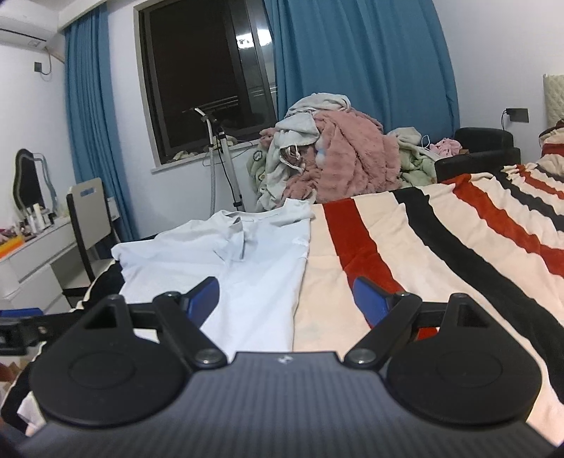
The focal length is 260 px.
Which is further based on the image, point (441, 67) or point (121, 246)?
point (441, 67)

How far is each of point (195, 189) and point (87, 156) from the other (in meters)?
0.96

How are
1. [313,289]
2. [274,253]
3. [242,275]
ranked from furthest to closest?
[274,253] > [242,275] > [313,289]

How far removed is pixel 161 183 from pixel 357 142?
1.44 m

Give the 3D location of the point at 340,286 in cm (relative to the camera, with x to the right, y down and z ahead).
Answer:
(8.7, 11.2, 41.0)

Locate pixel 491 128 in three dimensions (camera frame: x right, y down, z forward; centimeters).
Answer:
(140.4, -61.3, 130.5)

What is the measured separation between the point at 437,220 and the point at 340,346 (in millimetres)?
440

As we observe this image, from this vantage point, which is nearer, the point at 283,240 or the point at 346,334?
the point at 346,334

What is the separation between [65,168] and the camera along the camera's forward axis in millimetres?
1471

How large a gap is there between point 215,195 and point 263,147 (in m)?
0.50

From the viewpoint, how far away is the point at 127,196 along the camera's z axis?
178.0 cm

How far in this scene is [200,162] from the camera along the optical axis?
5.883ft

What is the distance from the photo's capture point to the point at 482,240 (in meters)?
0.44

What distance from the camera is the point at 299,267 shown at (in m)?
0.47

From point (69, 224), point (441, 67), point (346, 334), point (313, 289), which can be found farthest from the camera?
point (441, 67)

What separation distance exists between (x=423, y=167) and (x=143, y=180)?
1941 mm

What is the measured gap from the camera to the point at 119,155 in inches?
66.66

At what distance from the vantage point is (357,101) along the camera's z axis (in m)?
1.68

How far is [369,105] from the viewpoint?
1.69 m

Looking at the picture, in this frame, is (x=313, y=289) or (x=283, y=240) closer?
(x=313, y=289)

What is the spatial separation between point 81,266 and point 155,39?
1.82 m

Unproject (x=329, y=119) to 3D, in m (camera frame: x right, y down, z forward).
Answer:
(0.212, -0.490, 1.226)

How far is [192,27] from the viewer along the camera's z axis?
5.138 feet
